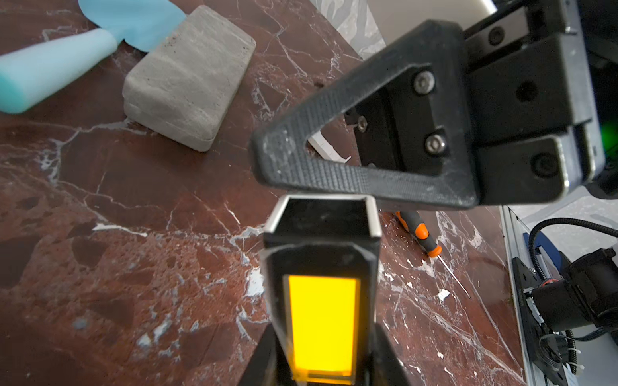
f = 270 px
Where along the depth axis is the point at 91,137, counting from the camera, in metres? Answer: About 0.195 m.
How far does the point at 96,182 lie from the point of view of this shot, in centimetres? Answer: About 18.3 cm from the camera.
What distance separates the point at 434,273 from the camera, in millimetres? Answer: Looks like 335 mm.
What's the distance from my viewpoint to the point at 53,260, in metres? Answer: 0.153 m or so.
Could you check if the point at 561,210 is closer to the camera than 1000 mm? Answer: Yes
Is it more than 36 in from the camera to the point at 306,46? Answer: No
